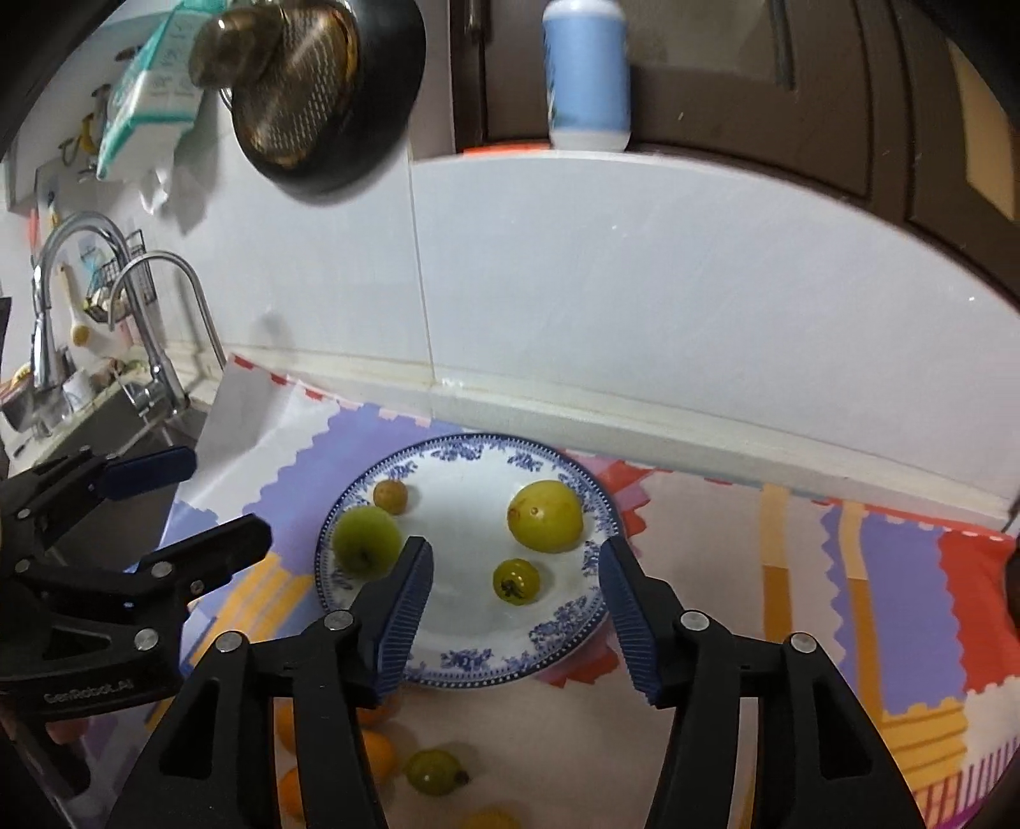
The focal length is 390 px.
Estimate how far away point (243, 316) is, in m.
0.417
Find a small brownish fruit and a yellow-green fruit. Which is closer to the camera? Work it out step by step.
Small brownish fruit: at (391, 496), depth ≈ 28.4 cm
Yellow-green fruit: at (546, 515), depth ≈ 23.8 cm
Compare the depths: 23.8 < 28.4
Closer: yellow-green fruit
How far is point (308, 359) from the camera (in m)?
0.412
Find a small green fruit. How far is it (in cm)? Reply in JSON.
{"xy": [433, 771], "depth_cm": 13.3}
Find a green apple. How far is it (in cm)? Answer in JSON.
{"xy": [366, 539], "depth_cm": 22.4}
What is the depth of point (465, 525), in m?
0.283
